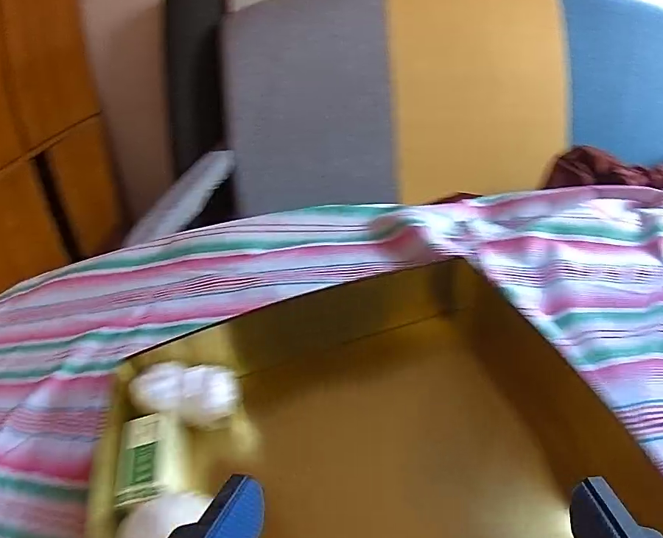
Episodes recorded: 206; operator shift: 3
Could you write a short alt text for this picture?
A gripper reaches over an open container holding a few small items, with colourful panels in the background.
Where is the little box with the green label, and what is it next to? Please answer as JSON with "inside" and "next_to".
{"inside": "the gold-coloured tray", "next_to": "white rounded objects"}
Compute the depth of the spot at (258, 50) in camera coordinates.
37.2 in
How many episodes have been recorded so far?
206 episodes
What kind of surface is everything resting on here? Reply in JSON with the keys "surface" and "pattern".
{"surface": "cloth", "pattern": "stripes"}
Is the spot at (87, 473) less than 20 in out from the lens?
yes
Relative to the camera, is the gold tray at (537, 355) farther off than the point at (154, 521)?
yes
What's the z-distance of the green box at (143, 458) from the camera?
9.6 in
